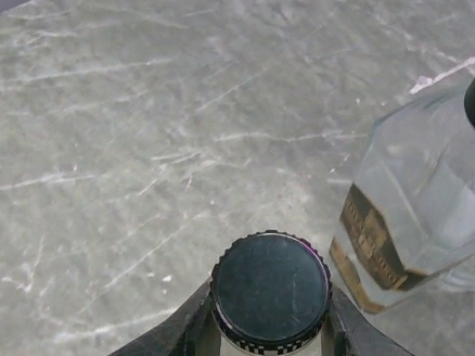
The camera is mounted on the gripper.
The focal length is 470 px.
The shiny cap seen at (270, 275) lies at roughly 0.108 m from the camera.
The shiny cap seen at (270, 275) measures 0.027 m across.
